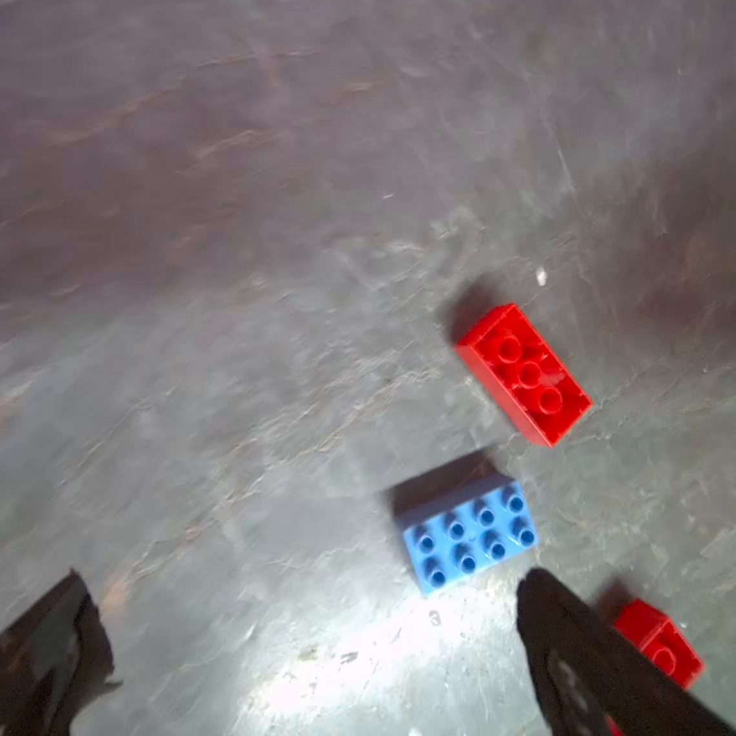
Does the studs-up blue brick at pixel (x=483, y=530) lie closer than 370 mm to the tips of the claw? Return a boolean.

true

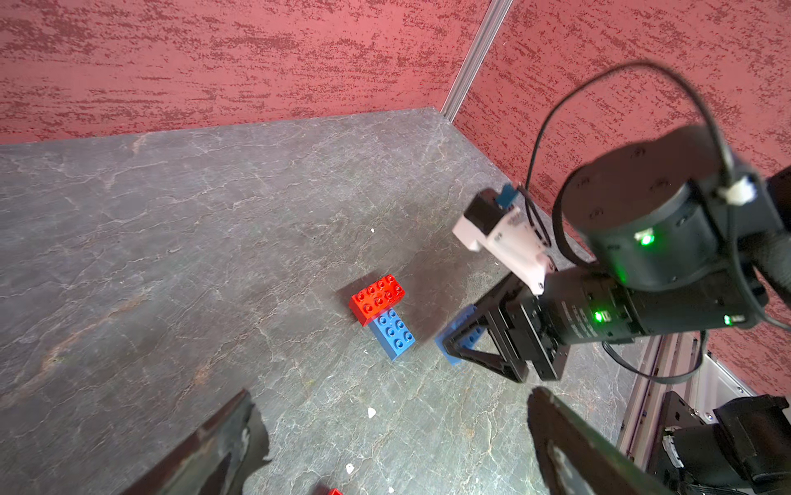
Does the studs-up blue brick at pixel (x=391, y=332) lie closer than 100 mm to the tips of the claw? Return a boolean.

false

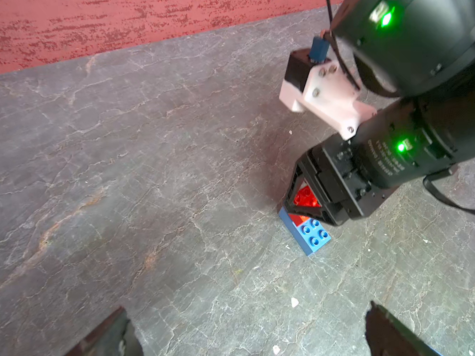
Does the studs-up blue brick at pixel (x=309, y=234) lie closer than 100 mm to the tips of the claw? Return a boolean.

false

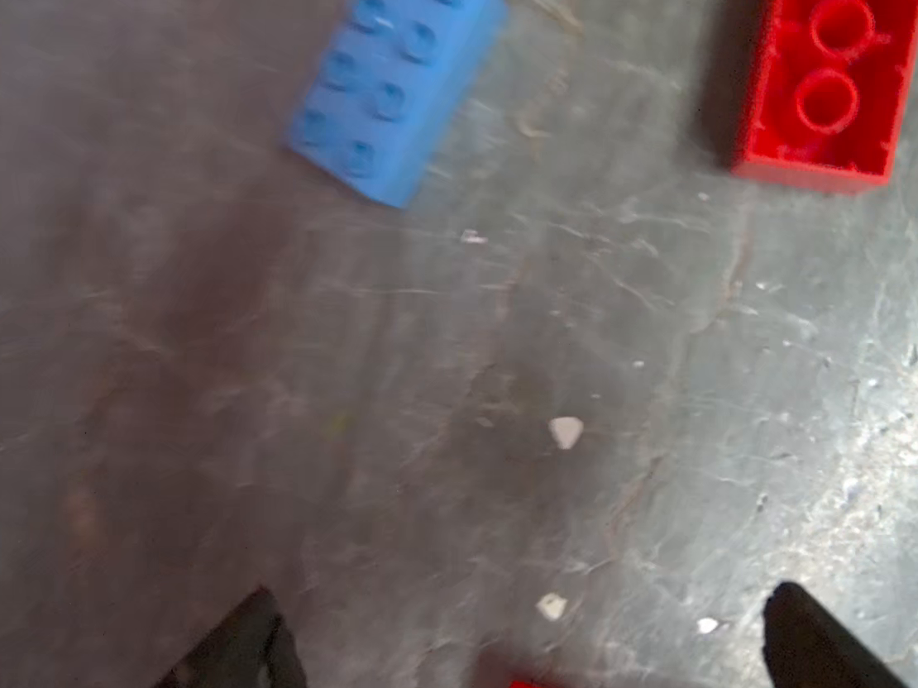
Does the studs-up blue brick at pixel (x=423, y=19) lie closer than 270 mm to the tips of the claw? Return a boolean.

true

